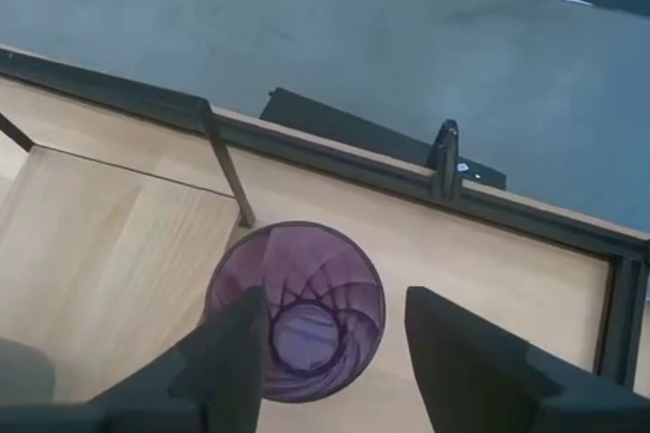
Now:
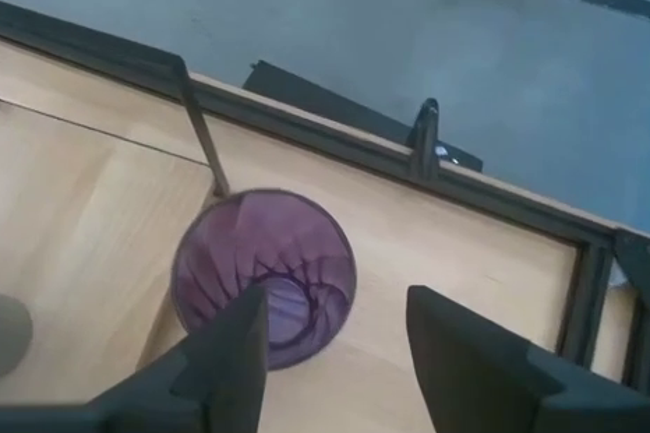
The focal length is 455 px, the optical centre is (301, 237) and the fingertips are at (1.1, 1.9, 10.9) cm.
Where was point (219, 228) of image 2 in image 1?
[247, 260]
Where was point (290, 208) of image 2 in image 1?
[316, 238]
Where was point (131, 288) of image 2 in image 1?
[161, 325]
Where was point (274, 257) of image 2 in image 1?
[301, 285]
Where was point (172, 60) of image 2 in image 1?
[198, 104]
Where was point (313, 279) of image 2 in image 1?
[341, 305]
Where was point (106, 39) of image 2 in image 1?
[136, 87]
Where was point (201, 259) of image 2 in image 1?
[230, 289]
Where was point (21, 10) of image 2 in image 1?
[56, 64]
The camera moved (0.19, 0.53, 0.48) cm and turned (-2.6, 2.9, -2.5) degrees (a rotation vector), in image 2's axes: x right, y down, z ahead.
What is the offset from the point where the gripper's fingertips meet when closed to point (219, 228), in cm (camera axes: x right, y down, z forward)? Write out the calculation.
Match in image 1: (247, 260)
Lens distortion: small
Corrected for the turn = (247, 260) rotated by (2.6, -2.9, 2.5) degrees = (223, 237)
Disparity in y = 237 - 228 = 9 px, too small to triangulate
Estimated depth ~ 23.4 cm
Right of the camera = (x - centre x) * depth / focal length = (219 - 301) * 23.4 / 455 = -4.2 cm
Down from the camera = (y - centre y) * depth / focal length = (228 - 237) * 23.4 / 455 = -0.5 cm
Offset = (right, down, depth) - fingertips = (-4.2, -0.5, 23.4) - (1.1, 1.9, 10.9) = (-5.3, -2.4, 12.5) cm
Between the fingers? no
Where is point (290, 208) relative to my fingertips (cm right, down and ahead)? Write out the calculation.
Match in image 1: (316, 238)
Lens distortion: small
Corrected for the turn = (316, 238) rotated by (2.6, -2.9, 2.5) degrees = (293, 217)
Disparity in y = 217 - 208 = 9 px, too small to triangulate
Estimated depth ~ 23.4 cm
Right of the camera = (x - centre x) * depth / focal length = (290 - 301) * 23.4 / 455 = -0.6 cm
Down from the camera = (y - centre y) * depth / focal length = (208 - 237) * 23.4 / 455 = -1.5 cm
Offset = (right, down, depth) - fingertips = (-0.6, -1.5, 23.4) - (1.1, 1.9, 10.9) = (-1.7, -3.4, 12.5) cm
Between the fingers? no
